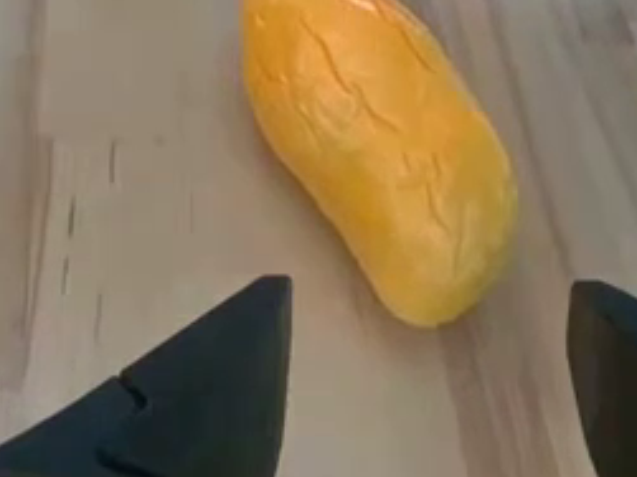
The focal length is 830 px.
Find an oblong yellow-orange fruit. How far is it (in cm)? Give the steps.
Location: (376, 168)
Edges: (300, 184), (456, 71)
Span in the image = √((456 - 300)² + (184 - 71)²) = 193 px
Actual span ≈ 5.4 cm
Depth = focal length · actual span / span in the image = 830 · 5.4 / 193 = 23.2 cm
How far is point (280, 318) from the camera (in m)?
0.09
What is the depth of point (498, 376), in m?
0.24
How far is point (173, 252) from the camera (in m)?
0.23
